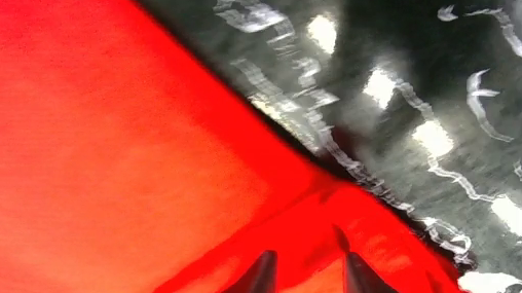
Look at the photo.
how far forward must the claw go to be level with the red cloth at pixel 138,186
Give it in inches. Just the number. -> 2.3
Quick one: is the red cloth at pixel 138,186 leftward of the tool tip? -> Yes
